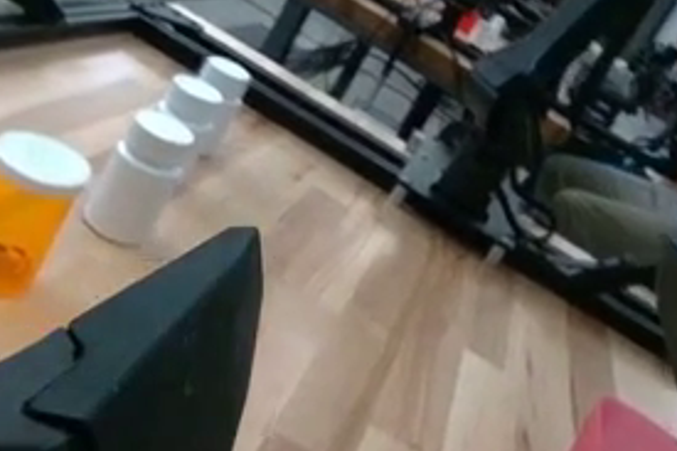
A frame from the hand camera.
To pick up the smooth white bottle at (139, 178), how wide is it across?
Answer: About 0.038 meters.
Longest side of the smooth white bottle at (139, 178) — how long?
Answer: About 0.079 meters.
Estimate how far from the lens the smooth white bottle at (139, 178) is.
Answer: About 0.446 meters.
